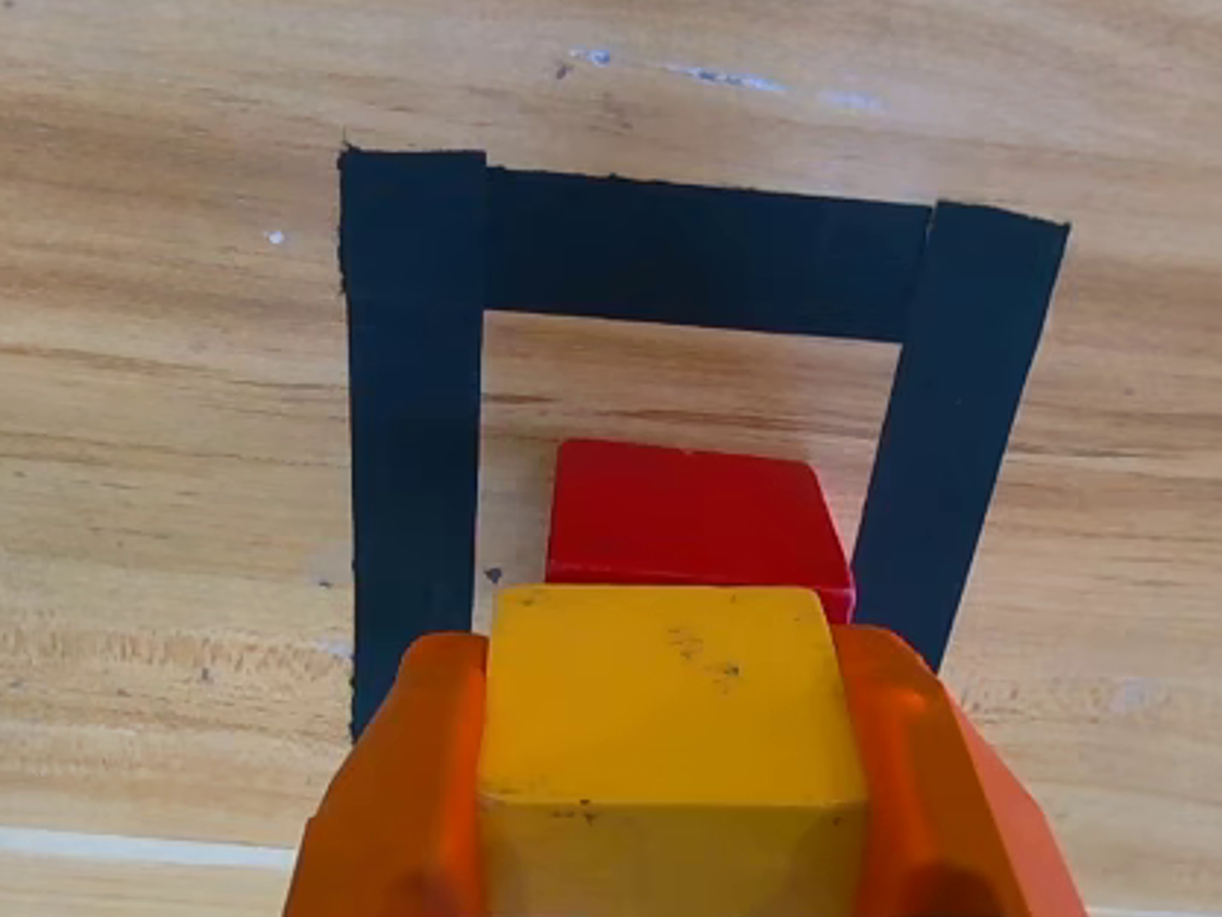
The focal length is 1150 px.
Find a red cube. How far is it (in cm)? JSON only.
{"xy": [690, 517], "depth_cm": 16.0}
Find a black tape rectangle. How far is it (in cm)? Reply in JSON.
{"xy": [695, 256], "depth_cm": 16.4}
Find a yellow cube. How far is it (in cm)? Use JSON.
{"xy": [672, 736], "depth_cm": 12.6}
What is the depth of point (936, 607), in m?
0.20
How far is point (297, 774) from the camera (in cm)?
21.3
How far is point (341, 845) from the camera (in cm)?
10.6
